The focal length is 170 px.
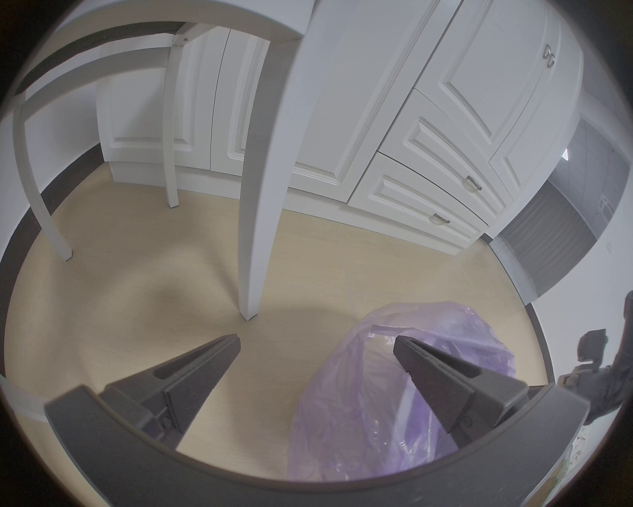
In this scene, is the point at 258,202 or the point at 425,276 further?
the point at 425,276

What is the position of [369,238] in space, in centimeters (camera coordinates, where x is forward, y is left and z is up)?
(59.7, -19.0, 5.7)

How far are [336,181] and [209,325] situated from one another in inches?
17.79

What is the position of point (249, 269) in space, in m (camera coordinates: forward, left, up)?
(0.168, 0.068, -0.016)

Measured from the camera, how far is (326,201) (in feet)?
1.70

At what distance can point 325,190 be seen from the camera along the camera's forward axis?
0.48 meters

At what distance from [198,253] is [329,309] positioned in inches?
12.37

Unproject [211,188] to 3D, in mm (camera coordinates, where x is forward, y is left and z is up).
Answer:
(437, 307, 193)

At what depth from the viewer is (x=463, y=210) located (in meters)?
0.54

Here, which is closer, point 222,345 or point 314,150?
point 222,345

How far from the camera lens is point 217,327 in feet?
0.85

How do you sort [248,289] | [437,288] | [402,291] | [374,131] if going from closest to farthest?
[248,289]
[374,131]
[402,291]
[437,288]

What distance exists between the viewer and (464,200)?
504mm

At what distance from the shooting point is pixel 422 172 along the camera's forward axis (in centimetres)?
42.8

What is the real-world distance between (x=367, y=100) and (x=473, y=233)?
81.0 centimetres

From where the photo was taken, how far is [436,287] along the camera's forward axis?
567mm

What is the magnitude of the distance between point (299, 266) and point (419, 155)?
1.459ft

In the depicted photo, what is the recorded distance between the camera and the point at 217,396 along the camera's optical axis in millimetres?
190

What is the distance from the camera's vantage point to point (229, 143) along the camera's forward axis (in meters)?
0.34

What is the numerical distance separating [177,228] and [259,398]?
402 millimetres

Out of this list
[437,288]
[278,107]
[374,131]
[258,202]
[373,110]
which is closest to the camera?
[278,107]

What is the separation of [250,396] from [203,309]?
6.65 inches

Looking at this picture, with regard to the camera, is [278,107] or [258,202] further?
[258,202]
